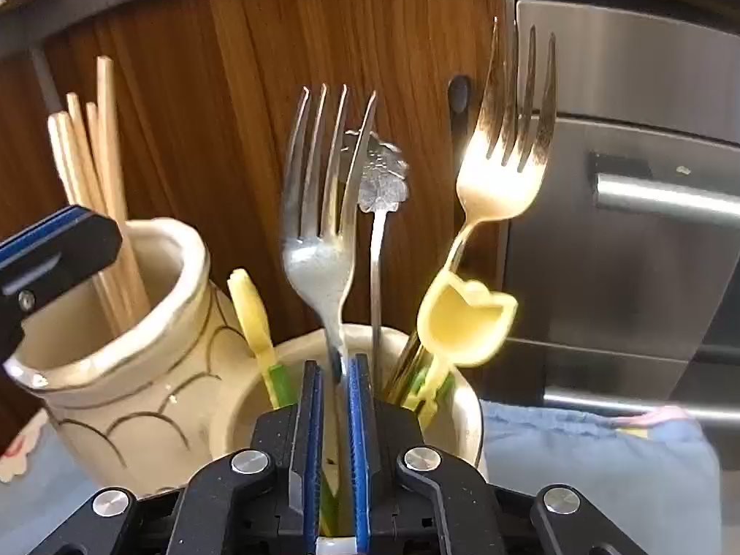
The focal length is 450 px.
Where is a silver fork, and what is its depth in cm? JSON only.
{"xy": [319, 240], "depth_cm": 13.4}
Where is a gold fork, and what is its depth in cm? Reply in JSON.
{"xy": [502, 170], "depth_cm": 12.4}
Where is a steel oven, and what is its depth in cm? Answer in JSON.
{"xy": [716, 250], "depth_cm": 25.5}
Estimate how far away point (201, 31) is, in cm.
31.2
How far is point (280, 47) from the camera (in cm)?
30.2
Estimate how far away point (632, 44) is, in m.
0.21
